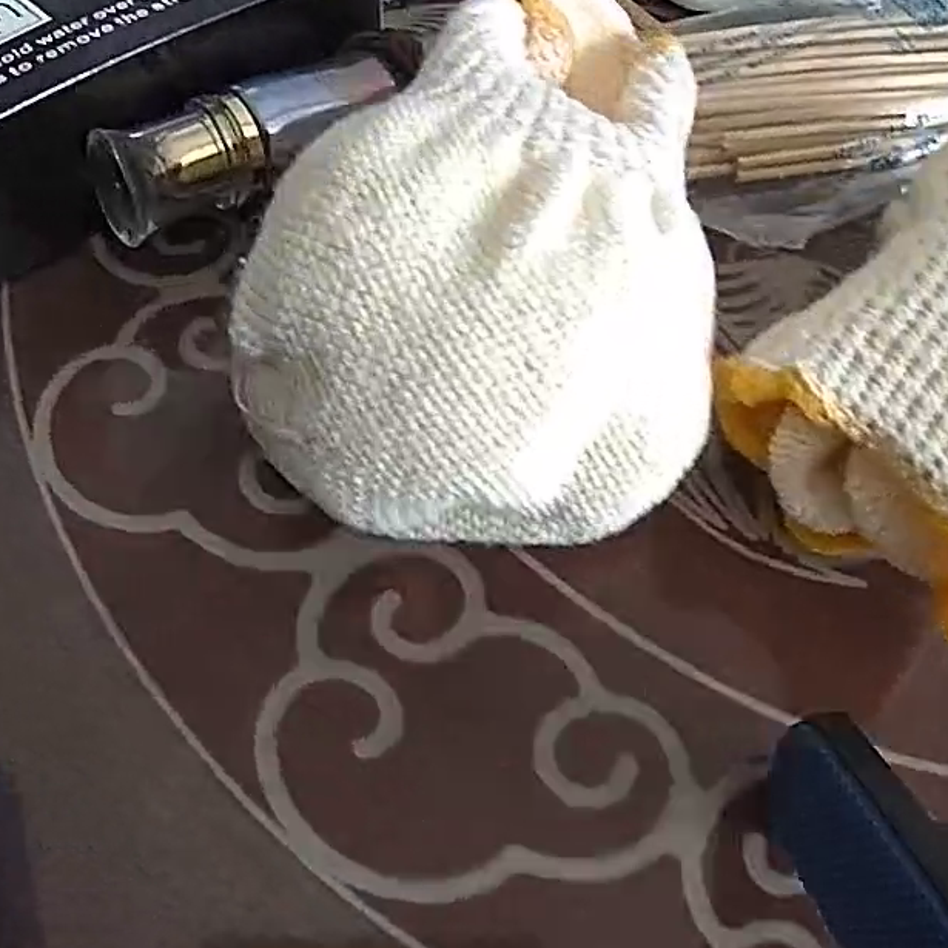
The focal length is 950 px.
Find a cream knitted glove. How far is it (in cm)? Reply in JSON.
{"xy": [472, 312], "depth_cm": 10.5}
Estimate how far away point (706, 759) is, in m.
0.114
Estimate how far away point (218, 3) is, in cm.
15.4
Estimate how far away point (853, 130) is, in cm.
16.8
